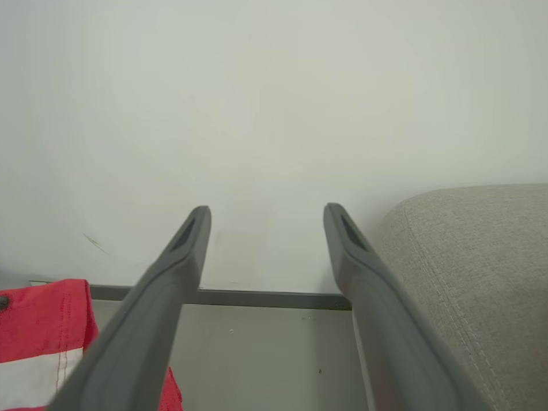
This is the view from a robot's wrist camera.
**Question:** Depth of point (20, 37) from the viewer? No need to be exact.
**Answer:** 346 millimetres.

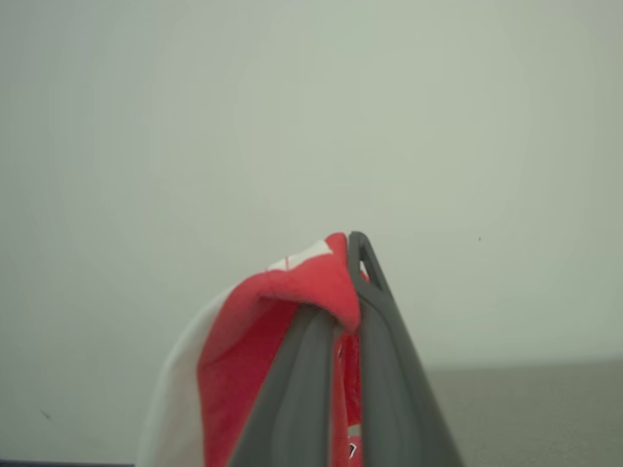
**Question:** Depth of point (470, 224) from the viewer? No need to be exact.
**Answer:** 557 millimetres.

